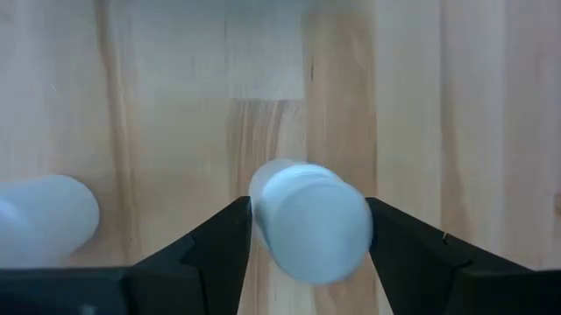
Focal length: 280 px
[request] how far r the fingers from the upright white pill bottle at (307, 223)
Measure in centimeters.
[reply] Distance from the claw tips to the upright white pill bottle at (307, 223) is estimated at 2.1 cm.
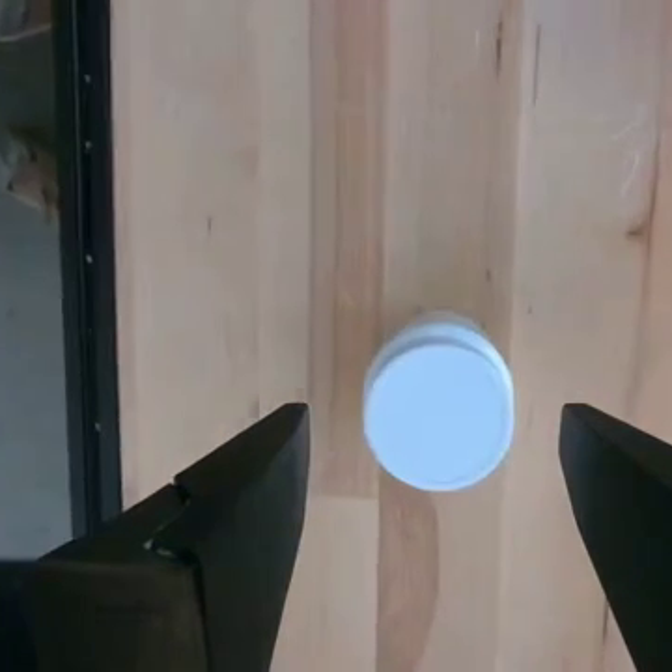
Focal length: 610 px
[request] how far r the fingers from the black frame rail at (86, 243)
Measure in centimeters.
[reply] Distance from the claw tips to the black frame rail at (86, 243) is estimated at 16.9 cm.
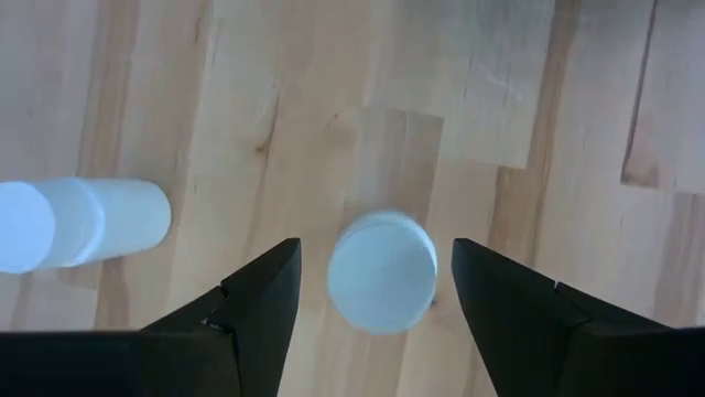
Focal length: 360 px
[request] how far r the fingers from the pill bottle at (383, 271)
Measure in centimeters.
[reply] Distance from the claw tips to the pill bottle at (383, 271) is estimated at 1.0 cm.
